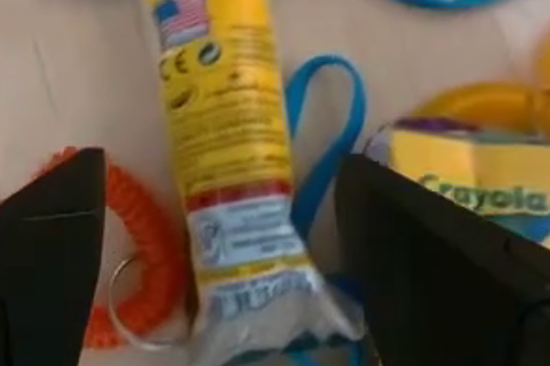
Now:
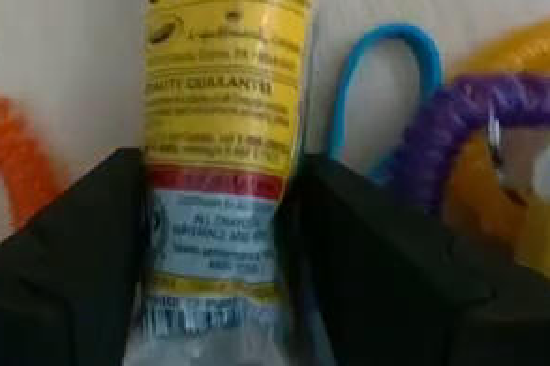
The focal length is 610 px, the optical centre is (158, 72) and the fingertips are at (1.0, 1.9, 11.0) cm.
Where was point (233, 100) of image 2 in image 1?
[248, 132]
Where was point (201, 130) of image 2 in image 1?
[229, 158]
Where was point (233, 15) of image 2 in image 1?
[235, 76]
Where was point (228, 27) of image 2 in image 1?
[233, 84]
